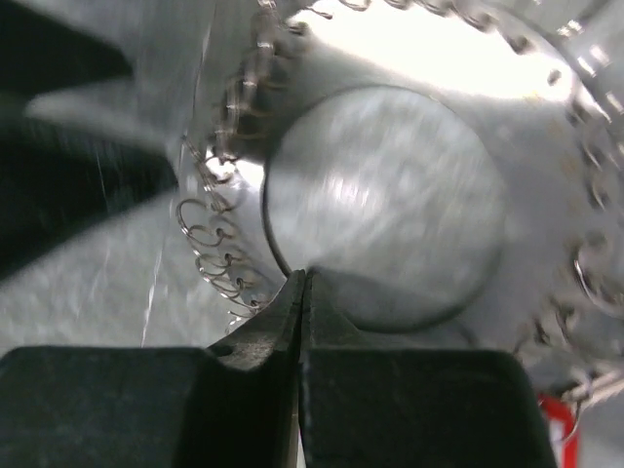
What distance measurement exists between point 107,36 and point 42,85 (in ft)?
0.11

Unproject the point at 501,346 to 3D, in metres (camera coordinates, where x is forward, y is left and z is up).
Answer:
(0.127, -0.061, -0.038)

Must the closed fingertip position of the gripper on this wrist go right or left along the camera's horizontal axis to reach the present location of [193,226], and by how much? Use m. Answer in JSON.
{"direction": "left", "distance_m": 0.051}

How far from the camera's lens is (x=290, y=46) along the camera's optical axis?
0.13 m

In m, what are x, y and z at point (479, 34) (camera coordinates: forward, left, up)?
(0.104, -0.044, 0.054)

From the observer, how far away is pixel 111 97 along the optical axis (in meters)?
0.17

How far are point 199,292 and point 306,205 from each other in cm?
7.5

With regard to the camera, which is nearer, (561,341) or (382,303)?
(561,341)

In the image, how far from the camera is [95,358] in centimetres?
3.4

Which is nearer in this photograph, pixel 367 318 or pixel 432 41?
pixel 432 41

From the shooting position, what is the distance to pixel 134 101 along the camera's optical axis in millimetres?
163

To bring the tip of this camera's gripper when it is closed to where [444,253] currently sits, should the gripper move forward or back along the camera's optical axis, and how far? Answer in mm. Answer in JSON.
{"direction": "back", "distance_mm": 23}

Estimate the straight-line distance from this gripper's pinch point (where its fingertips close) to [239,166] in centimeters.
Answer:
5.1

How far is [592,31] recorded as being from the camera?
0.09 metres

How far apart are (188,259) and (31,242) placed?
9.2cm

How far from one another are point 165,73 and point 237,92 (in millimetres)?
35

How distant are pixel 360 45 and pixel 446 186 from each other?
5.1 centimetres

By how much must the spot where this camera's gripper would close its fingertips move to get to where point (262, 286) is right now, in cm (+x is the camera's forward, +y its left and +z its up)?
(1.4, 1.9, -0.4)

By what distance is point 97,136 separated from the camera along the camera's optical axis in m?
0.08

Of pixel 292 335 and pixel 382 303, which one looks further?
pixel 382 303

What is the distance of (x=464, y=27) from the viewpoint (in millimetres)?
105

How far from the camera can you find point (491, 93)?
0.11 meters

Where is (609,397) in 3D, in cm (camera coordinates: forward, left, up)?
(11.7, -9.0, -5.1)

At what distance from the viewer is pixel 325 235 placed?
5.63 inches

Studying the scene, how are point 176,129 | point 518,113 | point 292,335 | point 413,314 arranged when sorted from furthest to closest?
point 176,129, point 413,314, point 518,113, point 292,335

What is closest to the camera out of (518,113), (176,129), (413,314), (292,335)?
(292,335)

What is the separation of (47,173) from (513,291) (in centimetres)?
12.9
